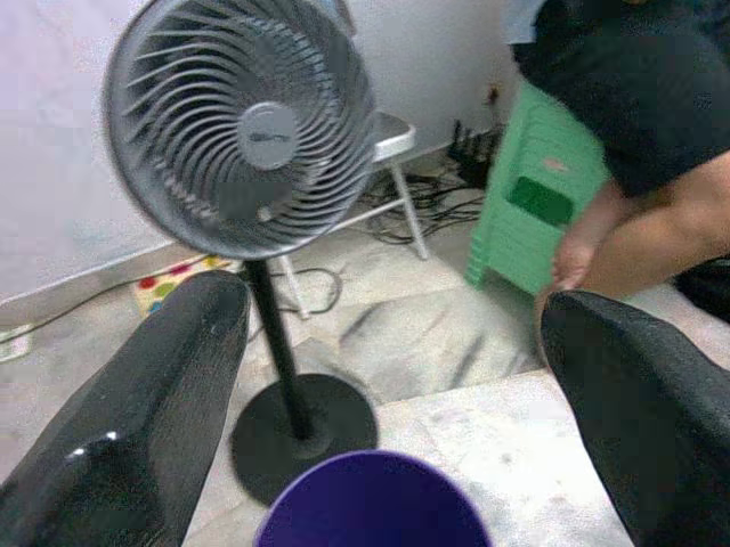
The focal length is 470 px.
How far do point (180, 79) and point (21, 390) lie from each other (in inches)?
37.25

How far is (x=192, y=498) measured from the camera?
0.251 ft

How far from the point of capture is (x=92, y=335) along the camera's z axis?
3.689 ft

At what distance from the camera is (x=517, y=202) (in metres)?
1.03

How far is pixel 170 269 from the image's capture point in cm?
130.0

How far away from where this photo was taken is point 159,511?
2.55 inches

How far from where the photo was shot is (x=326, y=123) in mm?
468

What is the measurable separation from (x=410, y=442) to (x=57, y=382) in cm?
77.3

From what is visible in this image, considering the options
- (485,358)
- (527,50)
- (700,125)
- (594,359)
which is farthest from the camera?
(485,358)

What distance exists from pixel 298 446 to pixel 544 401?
513 millimetres

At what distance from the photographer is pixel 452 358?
3.466ft

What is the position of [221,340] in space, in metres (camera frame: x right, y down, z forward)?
(-0.025, 0.011, 0.082)

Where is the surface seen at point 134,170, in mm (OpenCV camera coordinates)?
(-193, -88, 387)

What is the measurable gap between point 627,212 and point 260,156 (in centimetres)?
64.4

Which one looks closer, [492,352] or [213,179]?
[213,179]

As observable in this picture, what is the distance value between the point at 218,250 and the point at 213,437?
395mm

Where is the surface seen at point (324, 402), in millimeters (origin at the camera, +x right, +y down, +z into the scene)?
(-84, 260, 948)

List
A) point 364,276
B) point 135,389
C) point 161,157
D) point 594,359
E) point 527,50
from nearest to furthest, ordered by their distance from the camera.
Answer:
point 135,389, point 594,359, point 161,157, point 527,50, point 364,276

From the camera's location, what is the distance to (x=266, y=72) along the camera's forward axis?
16.49 inches

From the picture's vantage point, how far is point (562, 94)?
80.1 cm

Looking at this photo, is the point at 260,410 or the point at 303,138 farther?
the point at 260,410

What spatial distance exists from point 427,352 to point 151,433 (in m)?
1.03

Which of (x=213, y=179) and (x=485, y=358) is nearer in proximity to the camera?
(x=213, y=179)
